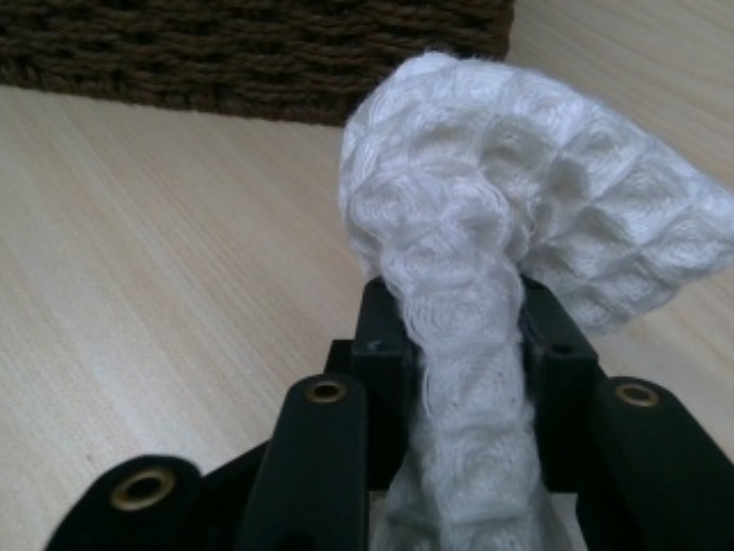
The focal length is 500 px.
(1) Determine whether the white waffle-weave cloth located at x=537, y=216 is located at a distance greater than 10 centimeters from the camera. Answer yes or no.
Solution: no
(2) Can you tell how far the spot at pixel x=650, y=405 is from the camera? Answer in a sentence.
Solution: Looking through the camera, the spot at pixel x=650, y=405 is about 6.4 centimeters away.
(3) Give me the range from the camera to the spot at pixel x=482, y=168. Answer in a sentence.
Solution: Measured from the camera, the spot at pixel x=482, y=168 is 8.1 centimeters away.
(4) Check if the spot at pixel x=271, y=154 is closer to camera than the spot at pixel x=26, y=285. Answer yes or no.
Solution: no
(5) Please tell me the depth of the spot at pixel x=391, y=460 as seen from the camera. Answer in a sentence.
Solution: The distance from the camera to the spot at pixel x=391, y=460 is 7.6 centimeters.
(6) I need to know which is nearer the camera, the spot at pixel x=173, y=510 or the spot at pixel x=439, y=187. Answer in a sentence.
Solution: The spot at pixel x=173, y=510 and the spot at pixel x=439, y=187 differ in depth, and the closer of them is the spot at pixel x=173, y=510.
